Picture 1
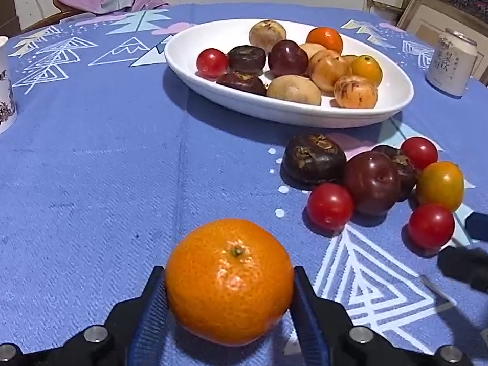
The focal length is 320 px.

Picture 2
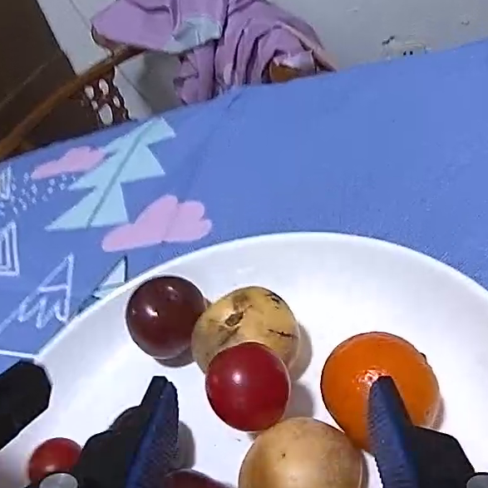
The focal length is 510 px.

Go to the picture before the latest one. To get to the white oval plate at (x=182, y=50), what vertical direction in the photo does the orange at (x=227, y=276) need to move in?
Up.
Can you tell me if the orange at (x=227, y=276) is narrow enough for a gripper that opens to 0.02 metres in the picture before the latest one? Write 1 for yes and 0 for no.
0
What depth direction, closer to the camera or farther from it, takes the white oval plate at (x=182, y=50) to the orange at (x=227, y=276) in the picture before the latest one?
Closer.
